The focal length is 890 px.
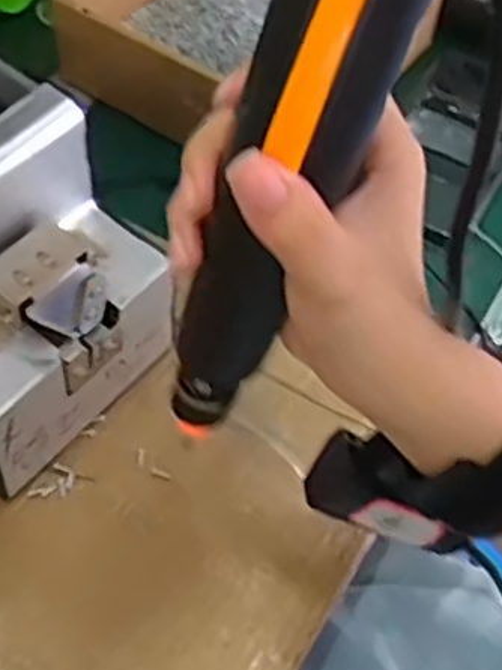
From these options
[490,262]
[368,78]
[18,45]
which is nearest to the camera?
[368,78]

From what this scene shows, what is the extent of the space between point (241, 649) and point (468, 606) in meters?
0.199

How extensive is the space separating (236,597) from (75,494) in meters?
0.094

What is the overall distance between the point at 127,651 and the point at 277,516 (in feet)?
0.315

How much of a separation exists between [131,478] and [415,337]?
0.205 m

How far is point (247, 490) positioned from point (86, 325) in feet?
0.389

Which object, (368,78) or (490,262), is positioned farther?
(490,262)

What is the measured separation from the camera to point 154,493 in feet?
1.473

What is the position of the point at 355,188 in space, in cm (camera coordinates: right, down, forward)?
(3.2, -4.5, 27.6)

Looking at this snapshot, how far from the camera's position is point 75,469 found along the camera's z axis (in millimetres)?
454

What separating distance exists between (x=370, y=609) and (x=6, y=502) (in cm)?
25.0

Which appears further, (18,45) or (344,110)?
(18,45)

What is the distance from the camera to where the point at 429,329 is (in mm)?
308

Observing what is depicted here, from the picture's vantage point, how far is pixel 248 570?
430 mm

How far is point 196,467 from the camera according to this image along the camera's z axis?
1.499ft

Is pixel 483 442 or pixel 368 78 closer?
pixel 368 78

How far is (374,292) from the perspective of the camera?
0.904ft

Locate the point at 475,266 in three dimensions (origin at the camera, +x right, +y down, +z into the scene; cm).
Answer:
(13.5, -4.2, 54.8)

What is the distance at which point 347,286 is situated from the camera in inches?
10.40

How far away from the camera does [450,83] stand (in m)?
0.629

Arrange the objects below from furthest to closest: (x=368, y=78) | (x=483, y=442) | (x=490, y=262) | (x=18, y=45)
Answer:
(x=18, y=45) → (x=490, y=262) → (x=483, y=442) → (x=368, y=78)

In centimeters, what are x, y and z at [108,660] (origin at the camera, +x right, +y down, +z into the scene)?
(-6.4, 14.6, 40.3)

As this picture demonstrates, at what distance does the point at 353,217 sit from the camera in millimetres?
278
